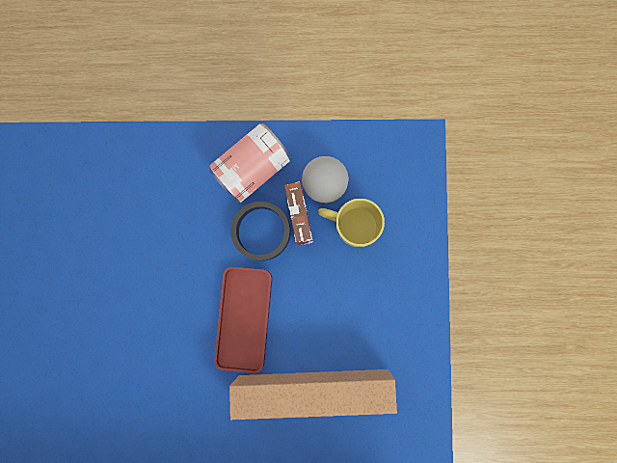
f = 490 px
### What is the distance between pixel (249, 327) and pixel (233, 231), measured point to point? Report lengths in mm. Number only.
153

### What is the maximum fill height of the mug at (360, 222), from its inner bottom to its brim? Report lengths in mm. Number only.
58

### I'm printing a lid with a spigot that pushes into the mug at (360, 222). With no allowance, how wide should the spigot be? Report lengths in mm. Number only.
65

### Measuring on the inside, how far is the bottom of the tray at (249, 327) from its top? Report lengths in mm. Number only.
11

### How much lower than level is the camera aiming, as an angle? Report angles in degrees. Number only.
84

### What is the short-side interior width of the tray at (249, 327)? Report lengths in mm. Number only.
70

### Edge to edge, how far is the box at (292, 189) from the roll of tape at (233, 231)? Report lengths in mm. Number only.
7

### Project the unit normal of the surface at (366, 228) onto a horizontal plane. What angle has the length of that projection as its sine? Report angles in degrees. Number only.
0

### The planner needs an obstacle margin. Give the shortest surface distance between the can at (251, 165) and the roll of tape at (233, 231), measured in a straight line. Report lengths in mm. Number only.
8

